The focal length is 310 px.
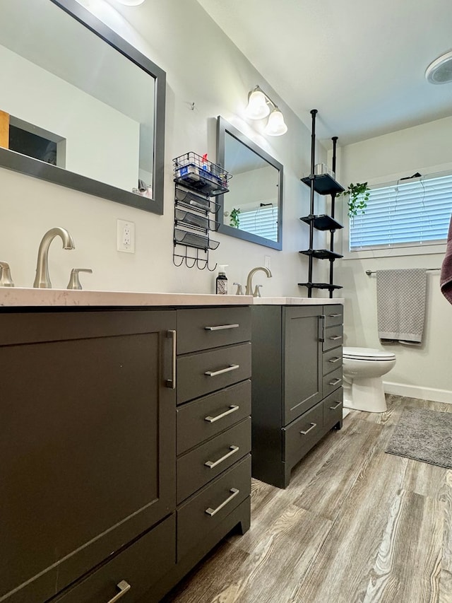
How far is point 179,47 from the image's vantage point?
5.00ft

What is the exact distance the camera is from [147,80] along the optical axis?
1.37 m

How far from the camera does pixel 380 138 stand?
304cm

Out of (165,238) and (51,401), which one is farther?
(165,238)

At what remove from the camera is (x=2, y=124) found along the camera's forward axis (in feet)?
3.09

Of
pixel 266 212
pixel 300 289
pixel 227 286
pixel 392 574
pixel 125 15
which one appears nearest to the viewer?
pixel 392 574

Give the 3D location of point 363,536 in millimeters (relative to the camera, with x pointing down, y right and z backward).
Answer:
(889, 521, -1188)

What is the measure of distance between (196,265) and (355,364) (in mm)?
1514

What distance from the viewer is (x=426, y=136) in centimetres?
283

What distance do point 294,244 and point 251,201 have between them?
2.27ft

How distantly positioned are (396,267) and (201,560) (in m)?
2.83

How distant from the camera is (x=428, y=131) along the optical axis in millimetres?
2822

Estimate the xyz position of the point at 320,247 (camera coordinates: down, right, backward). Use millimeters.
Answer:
(-536, 948, -3129)

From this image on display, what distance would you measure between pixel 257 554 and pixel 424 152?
10.8 ft

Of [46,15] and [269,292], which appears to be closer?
[46,15]

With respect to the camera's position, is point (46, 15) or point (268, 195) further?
point (268, 195)

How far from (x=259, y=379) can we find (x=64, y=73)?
1454 mm

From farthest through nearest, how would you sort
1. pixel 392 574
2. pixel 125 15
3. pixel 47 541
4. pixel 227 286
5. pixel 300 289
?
pixel 300 289
pixel 227 286
pixel 125 15
pixel 392 574
pixel 47 541

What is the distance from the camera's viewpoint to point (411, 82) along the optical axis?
2.30 meters

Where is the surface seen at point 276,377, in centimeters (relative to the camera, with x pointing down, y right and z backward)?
(35, 23, -145)

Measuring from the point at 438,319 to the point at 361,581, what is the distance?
242 cm

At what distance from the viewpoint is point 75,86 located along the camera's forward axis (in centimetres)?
115

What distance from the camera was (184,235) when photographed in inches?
60.3
